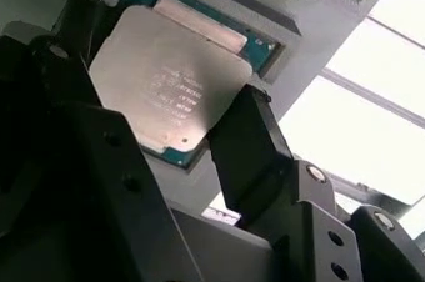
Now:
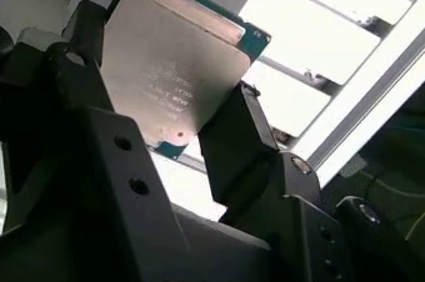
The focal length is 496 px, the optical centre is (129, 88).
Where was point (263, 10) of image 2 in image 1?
[310, 114]
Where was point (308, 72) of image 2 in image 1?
[366, 188]
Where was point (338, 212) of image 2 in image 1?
on the gripper
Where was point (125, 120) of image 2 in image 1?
on the gripper
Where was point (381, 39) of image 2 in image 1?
out of view
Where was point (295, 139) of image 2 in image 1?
hidden
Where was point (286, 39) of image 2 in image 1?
[341, 149]
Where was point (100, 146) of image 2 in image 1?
on the gripper
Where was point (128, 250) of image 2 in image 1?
on the gripper
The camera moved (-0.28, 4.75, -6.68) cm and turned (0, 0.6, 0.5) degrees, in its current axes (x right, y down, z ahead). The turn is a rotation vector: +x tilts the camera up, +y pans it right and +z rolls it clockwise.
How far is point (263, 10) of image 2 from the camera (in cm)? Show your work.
In image 1: (310, 114)
Lens distortion: small
Corrected for the turn = (310, 114) rotated by (0, -0.6, -0.5) degrees = (304, 112)
Parallax in y = 112 - 10 = 102 px
Pixels from centre = 112 - 88 = 24 px
Depth = (focal length · move down - pixels from centre · move ahead) / parallax = (496 · 4.75 - 24 · (-6.68)) / 102 = (2356 - (-160.32)) / 102 = 2516.32 / 102 = 24.7 cm
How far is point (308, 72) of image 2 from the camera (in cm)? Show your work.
In image 1: (366, 188)
Lens distortion: small
Corrected for the turn = (366, 188) rotated by (0, -0.6, -0.5) degrees = (361, 185)
Parallax in y = 185 - 72 = 113 px
Pixels from centre = 185 - 88 = 97 px
Depth = (focal length · move down - pixels from centre · move ahead) / parallax = (496 · 4.75 - 97 · (-6.68)) / 113 = (2356 - (-647.96)) / 113 = 3003.96 / 113 = 26.6 cm
